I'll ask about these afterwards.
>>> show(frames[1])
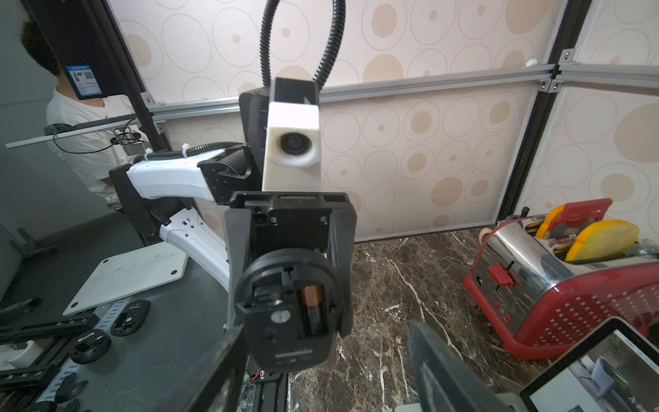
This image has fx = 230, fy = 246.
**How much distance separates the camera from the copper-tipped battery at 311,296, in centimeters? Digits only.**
12.6

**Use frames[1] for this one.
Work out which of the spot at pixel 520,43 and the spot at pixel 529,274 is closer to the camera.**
spot at pixel 529,274

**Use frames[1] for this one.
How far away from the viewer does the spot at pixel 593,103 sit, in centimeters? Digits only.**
52.7

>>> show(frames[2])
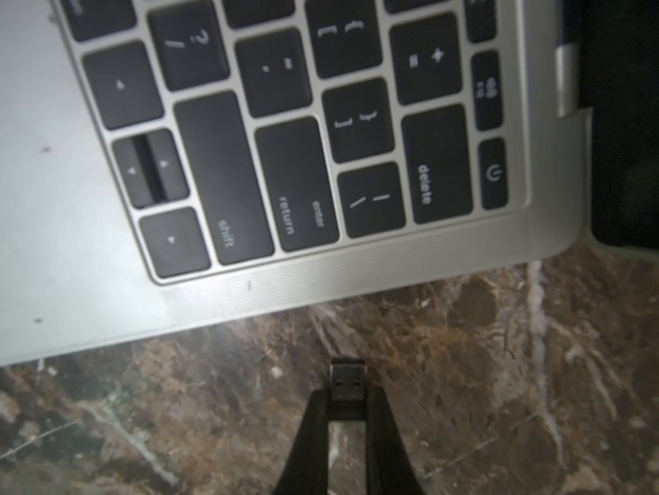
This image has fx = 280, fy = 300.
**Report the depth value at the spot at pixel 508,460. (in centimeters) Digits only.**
10.2

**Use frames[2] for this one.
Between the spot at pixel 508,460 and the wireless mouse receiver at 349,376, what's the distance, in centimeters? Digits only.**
7.1

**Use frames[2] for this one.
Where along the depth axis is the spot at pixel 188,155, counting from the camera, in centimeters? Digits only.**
7.4

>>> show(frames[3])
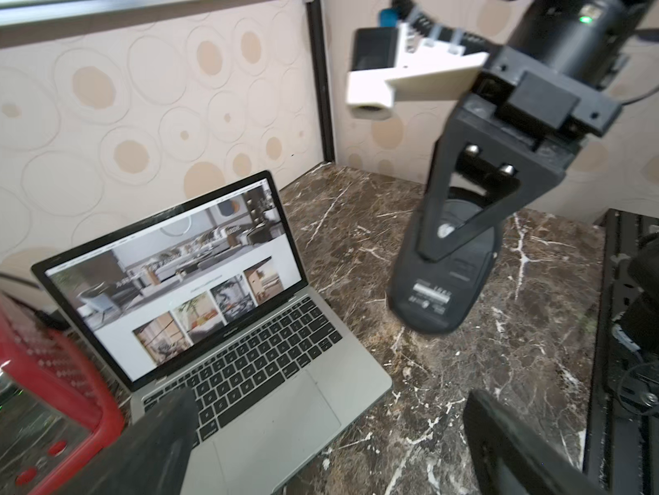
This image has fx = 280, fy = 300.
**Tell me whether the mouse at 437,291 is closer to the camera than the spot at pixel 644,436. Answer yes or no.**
Yes

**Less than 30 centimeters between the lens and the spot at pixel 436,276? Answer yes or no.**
Yes

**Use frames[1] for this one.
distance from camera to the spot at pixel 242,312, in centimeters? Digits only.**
11.8

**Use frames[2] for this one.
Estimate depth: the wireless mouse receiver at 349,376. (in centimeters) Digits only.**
9.5

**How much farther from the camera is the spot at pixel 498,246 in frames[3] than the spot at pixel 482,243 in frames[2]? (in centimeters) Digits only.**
9.8

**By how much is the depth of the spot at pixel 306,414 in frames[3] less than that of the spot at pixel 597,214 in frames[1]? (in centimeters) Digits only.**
6.7

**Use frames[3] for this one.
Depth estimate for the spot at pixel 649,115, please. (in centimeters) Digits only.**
47.7

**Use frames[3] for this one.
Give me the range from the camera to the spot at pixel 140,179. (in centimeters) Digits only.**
55.2

